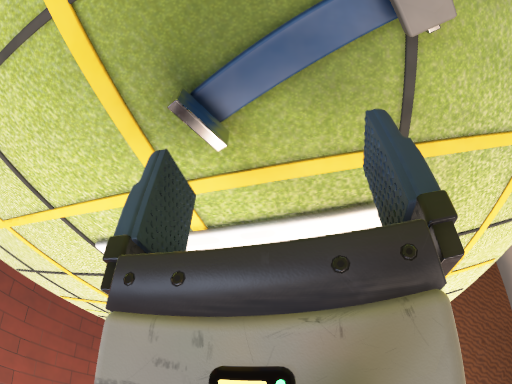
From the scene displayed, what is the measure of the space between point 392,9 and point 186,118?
4.75 inches

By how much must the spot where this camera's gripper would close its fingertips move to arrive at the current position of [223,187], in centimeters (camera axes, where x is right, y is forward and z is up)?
(-3.2, 7.3, -1.4)

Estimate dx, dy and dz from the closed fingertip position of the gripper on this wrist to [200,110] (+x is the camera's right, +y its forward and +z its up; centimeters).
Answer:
(-3.7, 0.8, 2.7)

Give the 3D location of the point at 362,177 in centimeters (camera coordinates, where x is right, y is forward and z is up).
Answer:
(8.3, 19.6, 1.1)

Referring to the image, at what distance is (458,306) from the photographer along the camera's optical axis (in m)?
1.301

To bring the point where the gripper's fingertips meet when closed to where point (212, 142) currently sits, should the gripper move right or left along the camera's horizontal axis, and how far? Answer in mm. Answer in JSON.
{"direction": "left", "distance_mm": 31}

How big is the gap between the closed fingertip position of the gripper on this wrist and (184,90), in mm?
59

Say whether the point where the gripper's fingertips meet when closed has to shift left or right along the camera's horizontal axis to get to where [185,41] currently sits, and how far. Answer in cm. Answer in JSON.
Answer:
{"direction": "left", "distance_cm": 4.3}

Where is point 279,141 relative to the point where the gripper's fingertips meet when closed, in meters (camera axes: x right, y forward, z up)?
(0.009, 0.042, 0.016)

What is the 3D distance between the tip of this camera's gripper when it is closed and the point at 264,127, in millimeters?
41

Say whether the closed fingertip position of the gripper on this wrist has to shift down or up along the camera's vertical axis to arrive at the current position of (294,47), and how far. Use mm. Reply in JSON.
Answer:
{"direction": "up", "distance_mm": 55}

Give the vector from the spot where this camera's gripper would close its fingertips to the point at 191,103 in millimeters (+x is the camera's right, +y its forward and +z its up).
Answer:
(-41, 4, 30)

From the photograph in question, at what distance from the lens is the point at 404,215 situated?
0.079m

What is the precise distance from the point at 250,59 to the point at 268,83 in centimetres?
1.7

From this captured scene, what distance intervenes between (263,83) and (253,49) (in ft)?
0.066

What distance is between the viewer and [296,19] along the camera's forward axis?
0.107m

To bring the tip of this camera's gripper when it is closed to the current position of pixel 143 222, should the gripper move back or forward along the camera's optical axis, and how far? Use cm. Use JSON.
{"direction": "back", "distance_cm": 3.2}

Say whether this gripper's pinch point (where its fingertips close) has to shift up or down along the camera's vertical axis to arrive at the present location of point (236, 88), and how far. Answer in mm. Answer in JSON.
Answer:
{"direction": "up", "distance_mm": 39}

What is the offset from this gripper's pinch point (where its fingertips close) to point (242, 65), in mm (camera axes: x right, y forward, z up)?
(-14, -4, 48)

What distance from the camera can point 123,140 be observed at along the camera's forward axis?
17.0 cm
